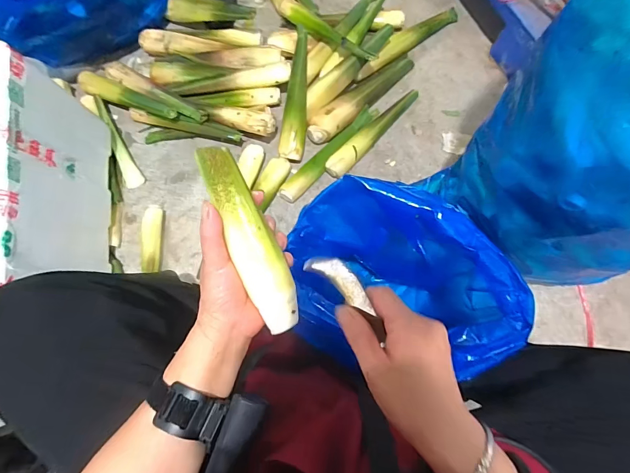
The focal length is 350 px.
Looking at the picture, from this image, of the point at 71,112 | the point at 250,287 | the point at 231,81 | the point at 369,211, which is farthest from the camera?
the point at 231,81

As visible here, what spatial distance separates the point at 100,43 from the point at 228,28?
32.5cm

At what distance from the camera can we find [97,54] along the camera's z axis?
912 mm

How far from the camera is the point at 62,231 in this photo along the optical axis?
665 millimetres

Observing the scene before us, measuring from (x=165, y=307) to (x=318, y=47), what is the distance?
2.467ft

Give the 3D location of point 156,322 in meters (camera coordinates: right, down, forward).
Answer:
(-0.195, 0.106, 0.435)

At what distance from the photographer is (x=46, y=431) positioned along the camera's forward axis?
0.348 m

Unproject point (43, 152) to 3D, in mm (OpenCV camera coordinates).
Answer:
(-480, -149, 627)

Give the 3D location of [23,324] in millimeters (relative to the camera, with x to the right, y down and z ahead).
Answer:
(-294, 88, 358)

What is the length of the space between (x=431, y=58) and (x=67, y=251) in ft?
3.222

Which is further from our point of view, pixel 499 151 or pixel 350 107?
pixel 350 107

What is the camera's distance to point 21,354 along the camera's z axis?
0.353m

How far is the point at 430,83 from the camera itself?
0.935 m

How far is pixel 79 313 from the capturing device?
0.382 m

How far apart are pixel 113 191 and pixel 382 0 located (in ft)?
2.743

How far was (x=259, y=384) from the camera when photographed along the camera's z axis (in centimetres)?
40.6

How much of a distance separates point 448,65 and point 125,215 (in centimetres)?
92.4

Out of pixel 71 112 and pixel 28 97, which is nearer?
pixel 28 97

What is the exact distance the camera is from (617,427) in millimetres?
386

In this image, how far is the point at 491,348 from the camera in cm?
47.4

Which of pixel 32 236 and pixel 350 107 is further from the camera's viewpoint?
pixel 350 107

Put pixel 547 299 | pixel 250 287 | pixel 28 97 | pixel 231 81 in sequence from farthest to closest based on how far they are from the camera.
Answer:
pixel 231 81
pixel 547 299
pixel 28 97
pixel 250 287

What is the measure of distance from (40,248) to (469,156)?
785 millimetres
